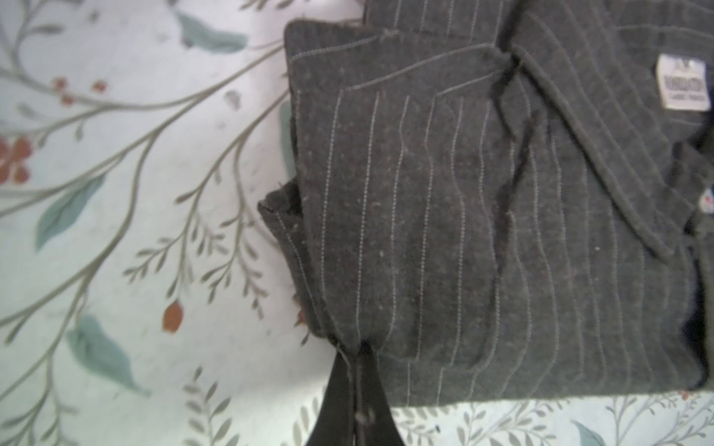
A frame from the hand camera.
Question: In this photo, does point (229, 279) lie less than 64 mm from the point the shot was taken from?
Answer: No.

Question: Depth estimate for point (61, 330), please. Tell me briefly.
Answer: About 82 mm from the camera.

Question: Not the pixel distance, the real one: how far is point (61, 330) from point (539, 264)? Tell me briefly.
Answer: I'd say 166 mm.

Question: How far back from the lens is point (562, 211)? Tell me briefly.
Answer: The camera is 94 mm from point (562, 211).

